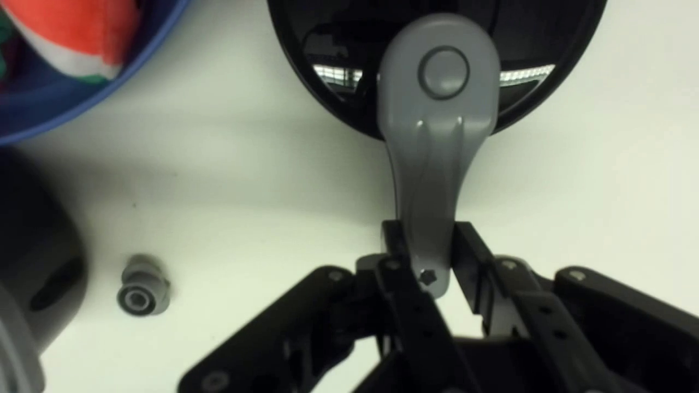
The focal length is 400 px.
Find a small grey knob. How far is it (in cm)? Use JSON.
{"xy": [143, 286], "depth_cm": 19.0}
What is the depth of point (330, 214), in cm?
19.8
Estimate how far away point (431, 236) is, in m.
0.160
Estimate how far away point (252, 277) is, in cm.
20.9
